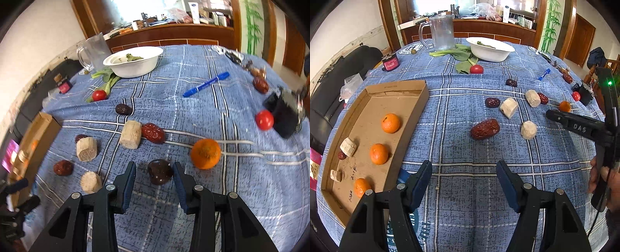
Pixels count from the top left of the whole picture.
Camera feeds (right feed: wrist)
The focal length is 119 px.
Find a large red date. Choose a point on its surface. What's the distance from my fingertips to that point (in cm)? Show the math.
Where the fingertips would meet: pixel (464, 161), depth ≈ 13.1 cm
Large red date: pixel (484, 129), depth ≈ 16.7 cm
Forward = object depth − fingertip depth = 16.7 − 13.1 = 3.6 cm
Right of the fingertips ≈ 2.9 cm
Down from the fingertips ≈ -3.7 cm
Total distance = √(forward² + right² + down²) = √(3.6² + 2.9² + (-3.7)²) = 5.9 cm
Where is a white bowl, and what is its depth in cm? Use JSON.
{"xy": [490, 49], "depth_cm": 25.8}
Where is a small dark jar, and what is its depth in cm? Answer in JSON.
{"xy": [390, 63], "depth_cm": 30.5}
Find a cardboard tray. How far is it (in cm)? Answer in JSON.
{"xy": [418, 108], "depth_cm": 19.0}
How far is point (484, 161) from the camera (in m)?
0.16
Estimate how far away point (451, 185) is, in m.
0.14
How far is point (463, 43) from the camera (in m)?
0.41
